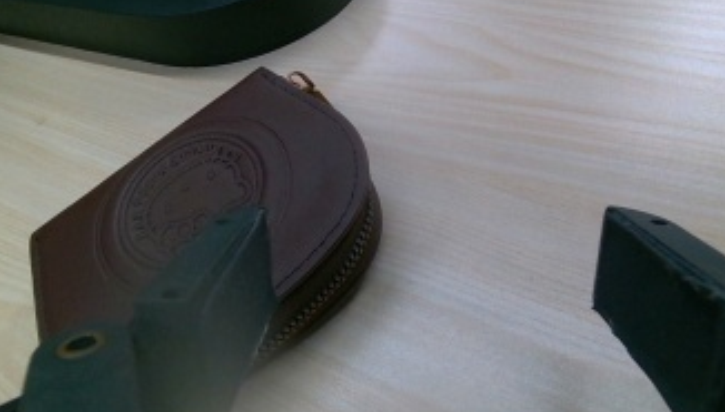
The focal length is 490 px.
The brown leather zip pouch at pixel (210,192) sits 0.152 m from the camera.
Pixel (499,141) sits 0.180 m from the camera.
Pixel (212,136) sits 0.164 m from the camera.
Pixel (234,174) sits 0.153 m from the camera.
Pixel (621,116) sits 0.174 m from the camera.
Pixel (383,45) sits 0.224 m from the camera.
